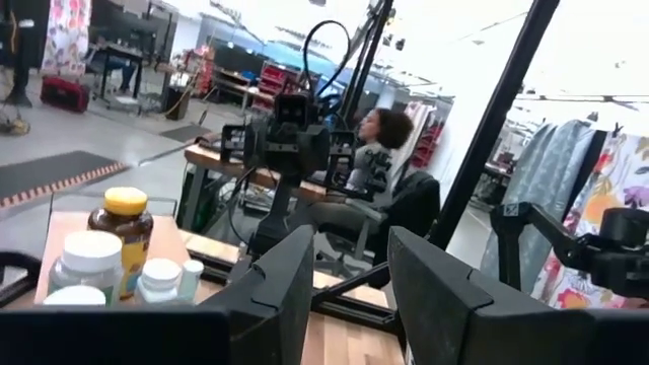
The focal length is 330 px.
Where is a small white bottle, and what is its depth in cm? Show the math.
Pixel: (156, 292)
Edge pixels: (138, 279), (176, 284)
Size in pixels = sqrt((176 - 138)**2 + (284 - 279)**2) = 38 px
Real size ~ 4.3 cm
Distance from the camera = focal length * real size / size in pixels = 330 * 4.3 / 38 = 37.3 cm
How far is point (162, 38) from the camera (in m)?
5.076
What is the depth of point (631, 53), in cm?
320.0
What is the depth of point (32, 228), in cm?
201.6
